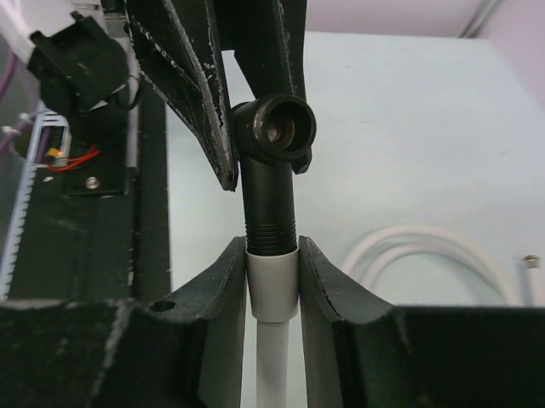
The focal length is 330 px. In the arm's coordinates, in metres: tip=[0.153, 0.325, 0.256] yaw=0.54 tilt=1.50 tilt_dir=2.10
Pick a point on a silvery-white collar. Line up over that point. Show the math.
Silvery-white collar: pixel (272, 276)
Spot straight below the gripper: (273, 244)
Error right in the image ≈ -0.003 m
Error up in the image ≈ -0.022 m
Image right, in the arm's axes = (cos(yaw), sin(yaw)) = (cos(0.54), sin(0.54)) = (0.858, 0.514)
Image up, in the arm's axes = (-sin(yaw), cos(yaw)) = (-0.514, 0.858)
Move = error right * image right + error up * image up = -0.003 * (0.858, 0.514) + (-0.022) * (-0.514, 0.858) = (0.009, -0.020) m
Goal = tip + move = (0.153, 0.325) + (0.009, -0.020) = (0.162, 0.305) m
Length of the move = sqrt(0.009^2 + (-0.020)^2) = 0.022 m
Already lined up (within 0.02 m)? 0.022 >= 0.02, so no
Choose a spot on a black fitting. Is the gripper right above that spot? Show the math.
Black fitting: pixel (271, 191)
Spot straight below the gripper: (273, 244)
Error right in the image ≈ -0.008 m
Error up in the image ≈ 0.001 m
Image right, in the arm's axes = (cos(yaw), sin(yaw)) = (cos(0.54), sin(0.54)) = (0.858, 0.514)
Image up, in the arm's axes = (-sin(yaw), cos(yaw)) = (-0.514, 0.858)
Move = error right * image right + error up * image up = -0.008 * (0.858, 0.514) + 0.001 * (-0.514, 0.858) = (-0.007, -0.003) m
Goal = tip + move = (0.153, 0.325) + (-0.007, -0.003) = (0.146, 0.322) m
Length of the move = sqrt((-0.007)^2 + (-0.003)^2) = 0.008 m
Lined up (within 0.02 m)? 0.008 < 0.02, so yes
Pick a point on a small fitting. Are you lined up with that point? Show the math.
Small fitting: pixel (531, 262)
Spot straight below the gripper: (273, 244)
Error right in the image ≈ 0.371 m
Error up in the image ≈ 0.113 m (measured parallel to the ground, though from here the point appears below the landing spot)
Image right, in the arm's axes = (cos(yaw), sin(yaw)) = (cos(0.54), sin(0.54)) = (0.858, 0.514)
Image up, in the arm's axes = (-sin(yaw), cos(yaw)) = (-0.514, 0.858)
Move = error right * image right + error up * image up = 0.371 * (0.858, 0.514) + 0.113 * (-0.514, 0.858) = (0.260, 0.288) m
Goal = tip + move = (0.153, 0.325) + (0.260, 0.288) = (0.413, 0.613) m
Length of the move = sqrt(0.260^2 + 0.288^2) = 0.388 m
Lined up (within 0.02 m)? 0.388 >= 0.02, so no
